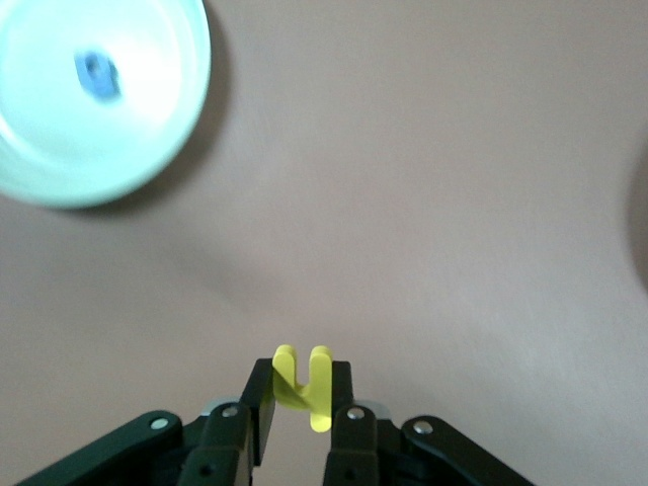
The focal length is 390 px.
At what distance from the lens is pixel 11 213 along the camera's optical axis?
0.939ft

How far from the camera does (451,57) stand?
28.0 cm

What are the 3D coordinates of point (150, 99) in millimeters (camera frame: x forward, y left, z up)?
(277, 126, 105)

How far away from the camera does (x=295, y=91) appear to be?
11.09 inches

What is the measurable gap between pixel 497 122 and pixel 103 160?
11.12 inches

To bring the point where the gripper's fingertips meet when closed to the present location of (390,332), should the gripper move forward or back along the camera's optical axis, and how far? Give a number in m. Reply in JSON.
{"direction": "forward", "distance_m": 0.121}

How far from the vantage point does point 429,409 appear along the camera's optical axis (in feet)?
0.940

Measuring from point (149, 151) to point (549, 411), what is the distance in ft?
1.120

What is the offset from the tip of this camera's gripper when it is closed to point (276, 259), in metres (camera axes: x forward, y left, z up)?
(0.121, 0.026, 0.053)

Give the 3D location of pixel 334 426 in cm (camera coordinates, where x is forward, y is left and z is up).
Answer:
(11.3, -0.2, -5.2)

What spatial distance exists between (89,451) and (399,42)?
11.50 inches

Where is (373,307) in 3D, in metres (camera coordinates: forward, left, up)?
(0.285, -0.033, -0.044)

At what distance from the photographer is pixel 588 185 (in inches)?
11.07

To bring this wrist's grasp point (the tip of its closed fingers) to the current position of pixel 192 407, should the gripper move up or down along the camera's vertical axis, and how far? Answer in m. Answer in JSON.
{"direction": "down", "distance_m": 0.056}

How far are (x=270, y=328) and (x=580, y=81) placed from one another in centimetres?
28.6

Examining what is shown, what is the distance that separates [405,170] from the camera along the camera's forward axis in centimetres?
28.2

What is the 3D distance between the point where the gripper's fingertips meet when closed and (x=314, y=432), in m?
0.144

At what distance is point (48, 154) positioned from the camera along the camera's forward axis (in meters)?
0.278

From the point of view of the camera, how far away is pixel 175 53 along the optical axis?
27.3 centimetres

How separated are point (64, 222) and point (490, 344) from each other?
32.5cm

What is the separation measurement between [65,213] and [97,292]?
0.063 meters

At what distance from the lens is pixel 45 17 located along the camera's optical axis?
0.278 m
